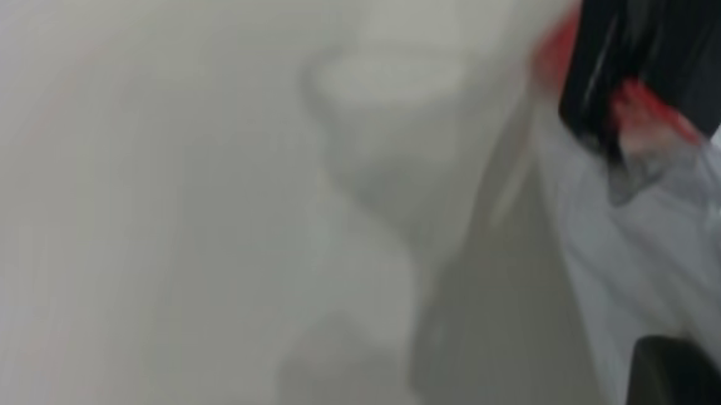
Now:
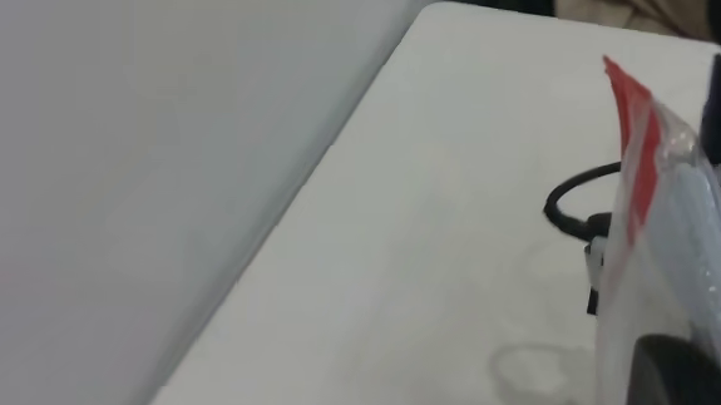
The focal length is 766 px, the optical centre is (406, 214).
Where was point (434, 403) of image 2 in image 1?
[315, 82]
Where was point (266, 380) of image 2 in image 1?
[72, 60]
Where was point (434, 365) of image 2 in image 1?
[315, 35]
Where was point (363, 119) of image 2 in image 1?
out of view
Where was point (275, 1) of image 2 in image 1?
out of view
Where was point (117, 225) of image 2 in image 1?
out of view
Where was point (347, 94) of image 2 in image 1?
out of view
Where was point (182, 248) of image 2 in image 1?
out of view
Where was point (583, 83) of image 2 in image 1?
out of view
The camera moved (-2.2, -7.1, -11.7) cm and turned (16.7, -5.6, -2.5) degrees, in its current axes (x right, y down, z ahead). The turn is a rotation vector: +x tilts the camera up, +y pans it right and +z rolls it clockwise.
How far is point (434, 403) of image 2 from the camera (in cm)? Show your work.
Match in image 1: (315, 82)
Lens distortion: small
With the camera's turn undone = (315, 82) rotated by (-16.7, 5.6, 2.5) degrees = (392, 305)
Disparity in y = 305 - 403 = -98 px
Pixels from centre = 305 - 214 = 91 px
Depth = (focal length * move down - pixels from centre * move ahead) / disparity = (766 * (-7.1) - 91 * (-11.7)) / (-98) = (-5438.6 - (-1064.7)) / (-98) = -4373.9 / (-98) = 44.6 cm
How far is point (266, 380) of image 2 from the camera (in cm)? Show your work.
Match in image 1: (72, 60)
Lens distortion: small
With the camera's turn undone = (72, 60) rotated by (-16.7, 5.6, 2.5) degrees = (165, 275)
Disparity in y = 275 - 380 = -105 px
Pixels from centre = 275 - 214 = 61 px
Depth = (focal length * move down - pixels from centre * move ahead) / disparity = (766 * (-7.1) - 61 * (-11.7)) / (-105) = (-5438.6 - (-713.7)) / (-105) = -4724.9 / (-105) = 45.0 cm
